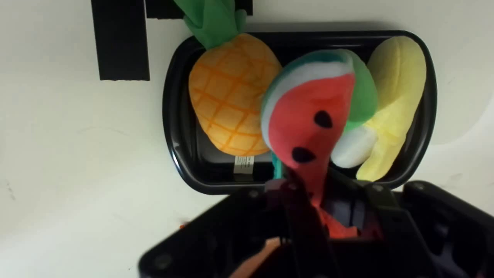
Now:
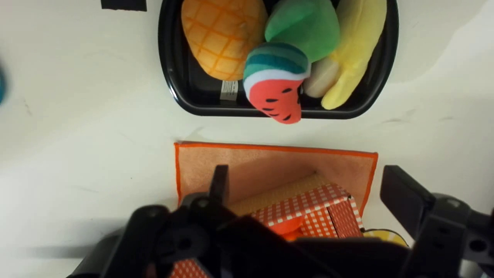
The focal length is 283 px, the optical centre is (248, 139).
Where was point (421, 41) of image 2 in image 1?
[460, 99]
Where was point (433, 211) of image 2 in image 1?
on the gripper
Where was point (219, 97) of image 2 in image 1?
[233, 171]
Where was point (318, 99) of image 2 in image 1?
[352, 170]
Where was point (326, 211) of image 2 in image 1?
out of view
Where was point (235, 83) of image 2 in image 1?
[251, 156]
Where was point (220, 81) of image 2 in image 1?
[233, 156]
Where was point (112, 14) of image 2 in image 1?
[112, 85]
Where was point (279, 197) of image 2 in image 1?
out of view
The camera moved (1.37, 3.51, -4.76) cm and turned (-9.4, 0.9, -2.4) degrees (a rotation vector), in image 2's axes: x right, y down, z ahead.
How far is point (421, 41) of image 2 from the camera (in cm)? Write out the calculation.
Same point in image 1: (460, 99)
Lens distortion: small
With the camera's turn undone = (460, 99) rotated by (9.4, -0.9, 2.4) degrees = (463, 60)
Disparity in x = 463 − 421 = 42 px
Pixels from centre = 463 − 248 = 215 px
Depth = (focal length × move right − pixels from centre × move ahead) ÷ disparity = (283 × 1.37 − 215 × (-4.76)) ÷ 42 = (387.71 − (-1023.4)) ÷ 42 = 1411.11 ÷ 42 = 33.6 cm
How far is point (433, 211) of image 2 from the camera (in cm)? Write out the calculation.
Same point in image 1: it moves with the camera, so can't triangulate
Estimated depth ≈ 10.9 cm
